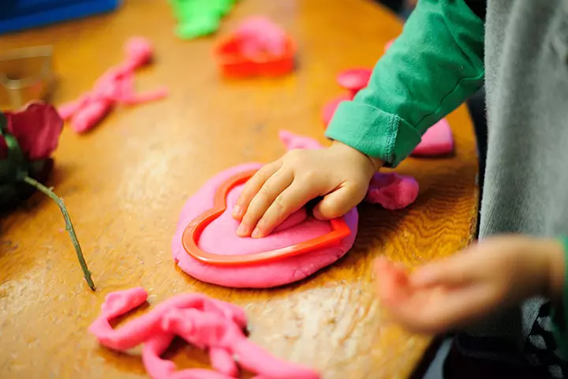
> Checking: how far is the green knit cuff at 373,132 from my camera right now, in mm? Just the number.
505
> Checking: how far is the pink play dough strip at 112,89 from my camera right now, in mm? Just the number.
668
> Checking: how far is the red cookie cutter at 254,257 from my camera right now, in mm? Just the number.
466
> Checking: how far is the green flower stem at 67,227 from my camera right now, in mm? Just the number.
499
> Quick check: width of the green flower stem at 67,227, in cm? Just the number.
0.5
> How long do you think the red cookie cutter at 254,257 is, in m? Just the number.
0.098
